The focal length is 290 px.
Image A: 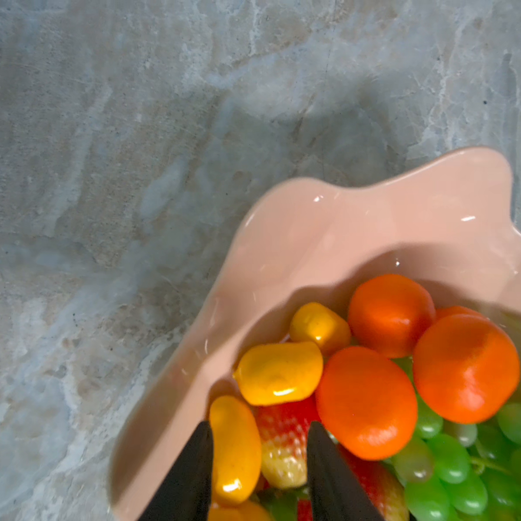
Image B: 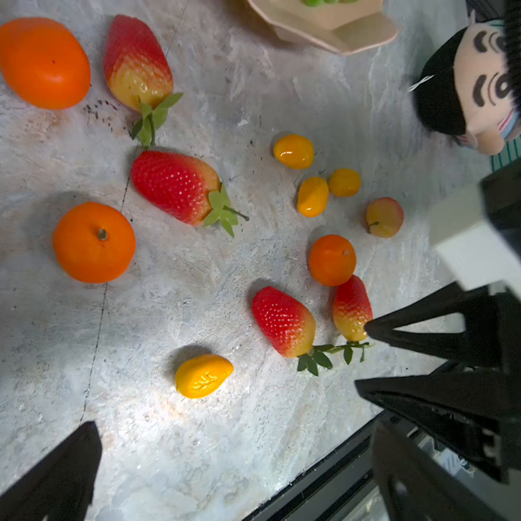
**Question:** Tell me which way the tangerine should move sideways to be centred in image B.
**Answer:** right

